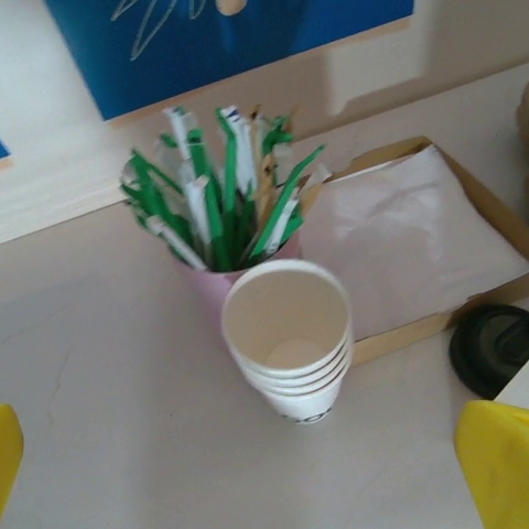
Would moving the gripper 50 cm in its pointing direction leave it still before the cardboard box located at [507, 223]? (Y/N)
N
Can you confirm the cardboard box located at [507, 223] lies to the right of the end effector? (Y/N)
Y
